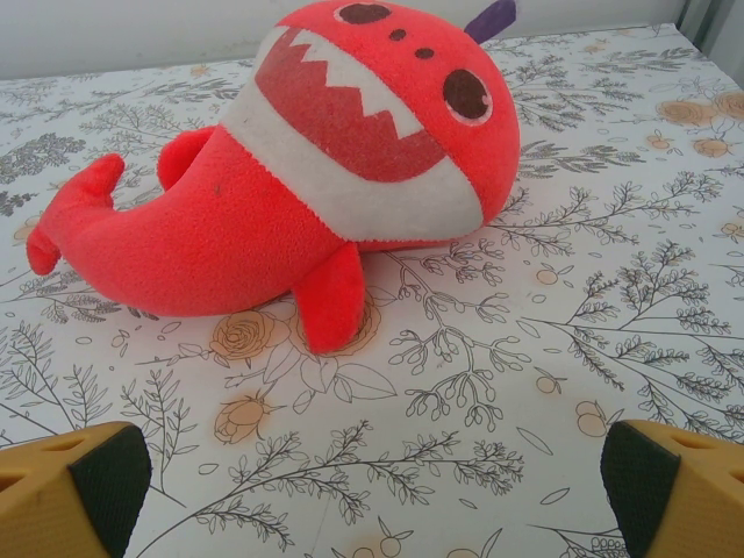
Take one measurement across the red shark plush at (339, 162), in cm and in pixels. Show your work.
Physical size ≈ 17.5 cm
Opposite edges: (144, 310), (485, 54)
Size in pixels = sqrt((485 - 144)^2 + (310 - 54)^2) = 426 px
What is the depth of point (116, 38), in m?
0.43
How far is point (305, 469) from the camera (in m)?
0.16
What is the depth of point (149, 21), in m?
0.42
